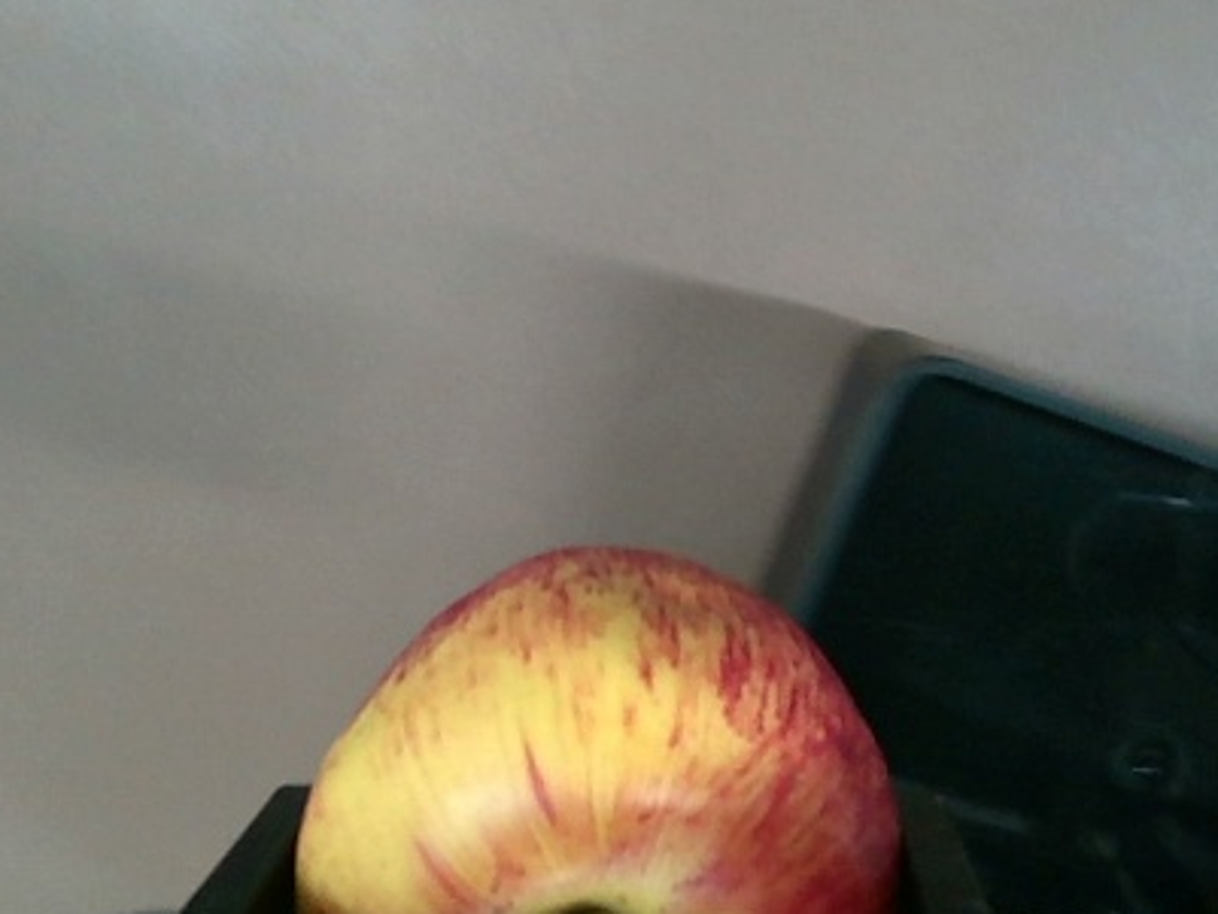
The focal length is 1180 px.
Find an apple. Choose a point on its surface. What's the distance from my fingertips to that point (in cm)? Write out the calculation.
Where the fingertips would meet: pixel (607, 874), depth ≈ 16.4 cm
Apple: pixel (599, 854), depth ≈ 11.7 cm
Ahead = object depth − fingertip depth = 11.7 − 16.4 = -4.7 cm
Right of the fingertips ≈ 0.2 cm
Down from the fingertips ≈ -2.0 cm
Total distance = √(ahead² + right² + down²) = √((-4.7)² + 0.2² + (-2.0)²) = 5.1 cm
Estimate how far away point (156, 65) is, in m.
0.41
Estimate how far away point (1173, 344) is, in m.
0.41
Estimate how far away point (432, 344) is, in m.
0.43
